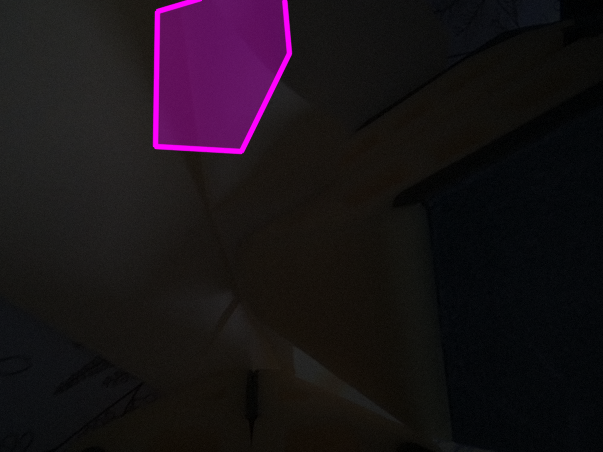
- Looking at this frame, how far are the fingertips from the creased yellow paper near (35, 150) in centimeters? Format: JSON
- {"value_cm": 6.1}
